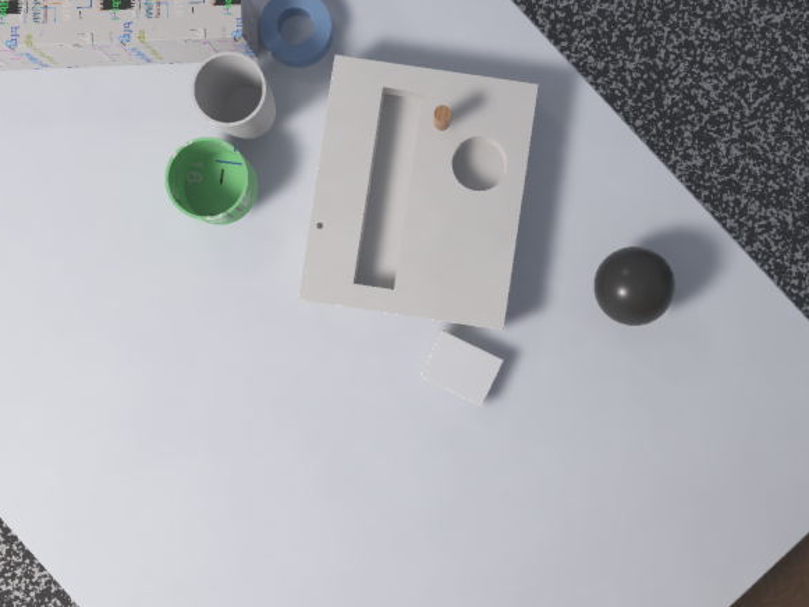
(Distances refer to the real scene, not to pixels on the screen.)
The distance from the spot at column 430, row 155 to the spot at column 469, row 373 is 7 inches.
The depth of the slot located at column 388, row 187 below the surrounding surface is 1 inch.
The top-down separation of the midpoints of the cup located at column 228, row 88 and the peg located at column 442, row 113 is 7 inches.
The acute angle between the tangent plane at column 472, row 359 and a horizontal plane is 0°.
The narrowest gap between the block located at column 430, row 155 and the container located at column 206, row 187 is 2 inches.
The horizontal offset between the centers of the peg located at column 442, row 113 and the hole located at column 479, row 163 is 2 inches.
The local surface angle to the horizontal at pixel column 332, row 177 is 0°.
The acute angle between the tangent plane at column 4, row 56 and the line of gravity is 0°.
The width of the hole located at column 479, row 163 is 2 inches.
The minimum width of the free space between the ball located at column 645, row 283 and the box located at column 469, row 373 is 4 inches.
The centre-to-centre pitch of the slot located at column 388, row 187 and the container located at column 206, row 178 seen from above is 6 inches.
